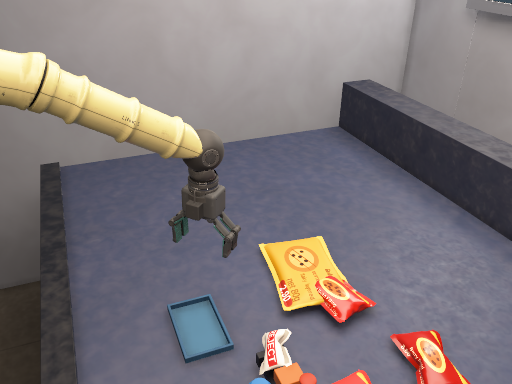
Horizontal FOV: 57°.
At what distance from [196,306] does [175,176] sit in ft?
2.77

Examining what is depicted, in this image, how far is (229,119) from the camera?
265.8 cm

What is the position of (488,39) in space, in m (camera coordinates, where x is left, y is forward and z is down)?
(-1.157, 2.336, -0.759)

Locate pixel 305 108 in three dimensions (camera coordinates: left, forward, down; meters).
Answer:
(-0.297, 2.813, -0.500)

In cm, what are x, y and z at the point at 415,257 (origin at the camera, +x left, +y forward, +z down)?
(-53.8, 158.3, 22.1)

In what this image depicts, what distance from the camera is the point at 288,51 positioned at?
2603mm

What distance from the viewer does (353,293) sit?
53.31 inches

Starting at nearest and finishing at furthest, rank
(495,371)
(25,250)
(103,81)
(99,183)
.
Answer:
(495,371) < (99,183) < (103,81) < (25,250)

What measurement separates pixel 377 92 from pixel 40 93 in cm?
193.6

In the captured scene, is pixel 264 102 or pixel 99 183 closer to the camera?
pixel 99 183

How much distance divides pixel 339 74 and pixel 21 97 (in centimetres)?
232.6

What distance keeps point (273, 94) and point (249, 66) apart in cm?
22.7

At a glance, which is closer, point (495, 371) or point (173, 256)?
point (495, 371)

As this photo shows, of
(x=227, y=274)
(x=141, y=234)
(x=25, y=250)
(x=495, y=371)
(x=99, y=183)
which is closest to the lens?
(x=495, y=371)

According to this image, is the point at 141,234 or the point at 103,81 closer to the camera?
the point at 141,234

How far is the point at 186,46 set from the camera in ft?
7.81

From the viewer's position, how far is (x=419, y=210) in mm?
1850

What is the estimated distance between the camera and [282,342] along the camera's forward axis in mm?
1174

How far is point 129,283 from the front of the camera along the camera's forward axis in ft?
4.77

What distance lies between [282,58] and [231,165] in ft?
2.60

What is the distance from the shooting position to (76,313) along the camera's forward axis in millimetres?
1338

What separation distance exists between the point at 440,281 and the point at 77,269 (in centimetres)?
115.5

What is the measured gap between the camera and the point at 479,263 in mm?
1558
